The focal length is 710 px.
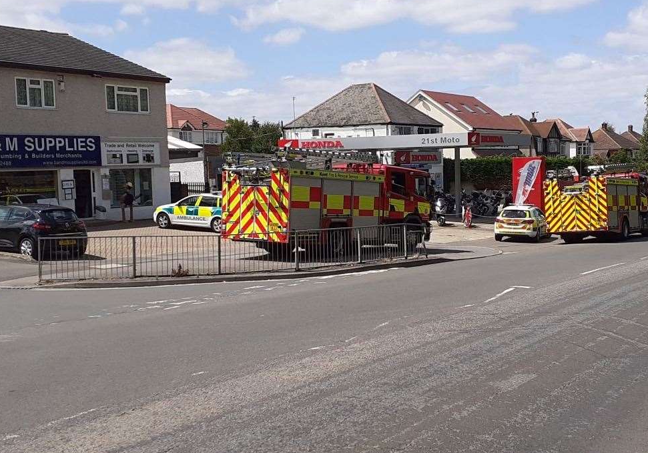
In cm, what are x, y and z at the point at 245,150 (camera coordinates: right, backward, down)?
(-796, -7266, -776)

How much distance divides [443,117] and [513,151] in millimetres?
7270

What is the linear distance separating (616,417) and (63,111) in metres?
27.1

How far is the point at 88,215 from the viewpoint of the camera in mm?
30121

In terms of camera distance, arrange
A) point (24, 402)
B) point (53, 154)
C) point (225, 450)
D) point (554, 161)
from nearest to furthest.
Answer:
point (225, 450) < point (24, 402) < point (53, 154) < point (554, 161)

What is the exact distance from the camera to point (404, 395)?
263 inches

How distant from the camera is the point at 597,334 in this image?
373 inches

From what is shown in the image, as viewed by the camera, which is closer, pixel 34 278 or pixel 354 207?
pixel 34 278

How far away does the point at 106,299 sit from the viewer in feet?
43.5

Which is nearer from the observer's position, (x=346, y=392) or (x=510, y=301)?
(x=346, y=392)

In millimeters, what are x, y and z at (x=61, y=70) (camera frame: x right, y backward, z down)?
(-10604, -28811, -6313)

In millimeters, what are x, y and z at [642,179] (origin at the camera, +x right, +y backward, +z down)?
(14078, -31546, -2095)

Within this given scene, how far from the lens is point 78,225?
19.9 meters

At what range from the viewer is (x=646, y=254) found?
21753 millimetres

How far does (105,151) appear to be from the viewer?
30373mm

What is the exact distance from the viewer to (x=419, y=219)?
2420 cm

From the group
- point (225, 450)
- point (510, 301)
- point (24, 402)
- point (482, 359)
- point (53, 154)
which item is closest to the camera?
point (225, 450)

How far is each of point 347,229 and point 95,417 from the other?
509 inches

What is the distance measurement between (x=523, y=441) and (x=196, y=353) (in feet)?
13.9

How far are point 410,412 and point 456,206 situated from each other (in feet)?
107

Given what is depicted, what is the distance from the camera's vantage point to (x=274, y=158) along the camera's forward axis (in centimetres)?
1941

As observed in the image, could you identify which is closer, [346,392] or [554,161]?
[346,392]

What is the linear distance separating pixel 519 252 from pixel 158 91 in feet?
59.4
